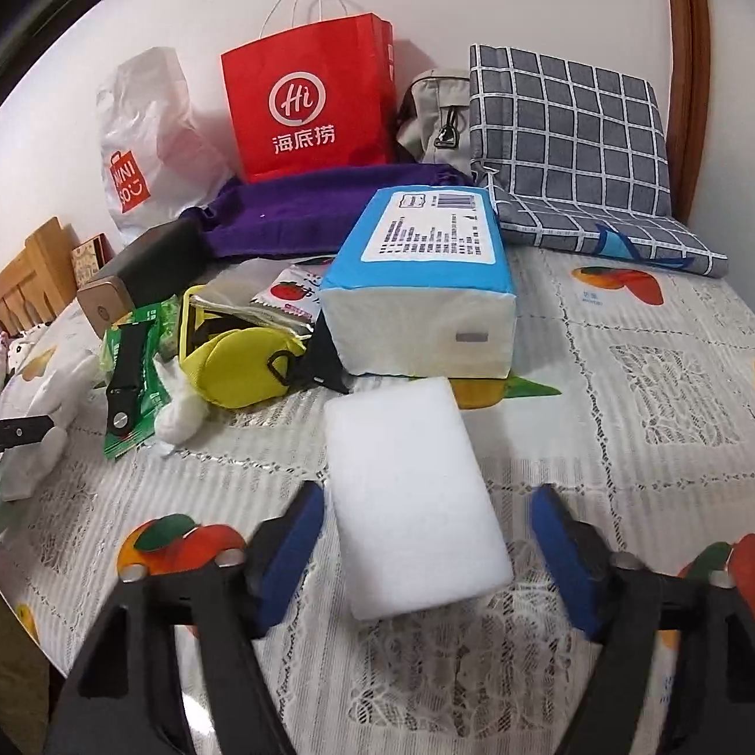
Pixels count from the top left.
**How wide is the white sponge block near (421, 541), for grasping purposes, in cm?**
Probably around 5.1 cm.

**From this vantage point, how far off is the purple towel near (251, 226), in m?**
About 0.278 m.

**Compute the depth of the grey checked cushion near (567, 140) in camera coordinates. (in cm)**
I'd say 32.2 cm.

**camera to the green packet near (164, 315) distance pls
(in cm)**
The green packet near (164, 315) sits about 20.9 cm away.

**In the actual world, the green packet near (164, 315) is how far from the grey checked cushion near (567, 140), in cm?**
It's about 44.9 cm.

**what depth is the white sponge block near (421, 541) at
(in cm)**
Its depth is about 10.5 cm.

